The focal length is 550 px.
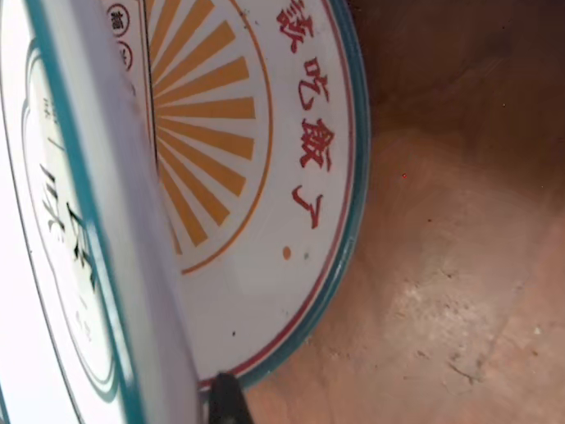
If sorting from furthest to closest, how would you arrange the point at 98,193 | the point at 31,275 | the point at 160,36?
1. the point at 160,36
2. the point at 31,275
3. the point at 98,193

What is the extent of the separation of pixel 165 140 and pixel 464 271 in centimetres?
10.9

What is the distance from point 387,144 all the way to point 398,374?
70mm

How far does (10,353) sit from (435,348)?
13.8cm

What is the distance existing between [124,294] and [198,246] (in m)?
0.151

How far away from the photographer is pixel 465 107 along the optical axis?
0.563ft

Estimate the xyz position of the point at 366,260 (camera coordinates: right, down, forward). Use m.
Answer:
(0.025, 0.013, 0.195)

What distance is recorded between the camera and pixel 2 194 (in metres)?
0.169

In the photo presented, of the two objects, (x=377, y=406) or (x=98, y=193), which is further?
(x=377, y=406)

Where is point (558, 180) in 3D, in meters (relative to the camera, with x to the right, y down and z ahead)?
(0.074, -0.010, 0.168)

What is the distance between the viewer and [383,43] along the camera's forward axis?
175 millimetres

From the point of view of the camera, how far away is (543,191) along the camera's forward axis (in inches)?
6.70

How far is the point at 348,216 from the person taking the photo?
0.570 ft

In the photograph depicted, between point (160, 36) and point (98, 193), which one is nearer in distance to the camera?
point (98, 193)

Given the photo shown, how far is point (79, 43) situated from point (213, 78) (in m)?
0.138

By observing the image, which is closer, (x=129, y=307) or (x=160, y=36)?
(x=129, y=307)

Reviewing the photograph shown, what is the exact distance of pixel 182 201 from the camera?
0.687 feet

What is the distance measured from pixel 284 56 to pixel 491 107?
0.204 ft

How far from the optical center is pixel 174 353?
64 millimetres

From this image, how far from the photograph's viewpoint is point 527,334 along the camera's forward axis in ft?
0.597

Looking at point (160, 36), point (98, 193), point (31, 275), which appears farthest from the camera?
point (160, 36)

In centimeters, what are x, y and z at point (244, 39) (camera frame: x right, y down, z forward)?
(-1.3, -5.5, 18.2)

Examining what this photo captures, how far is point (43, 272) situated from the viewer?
16.4cm
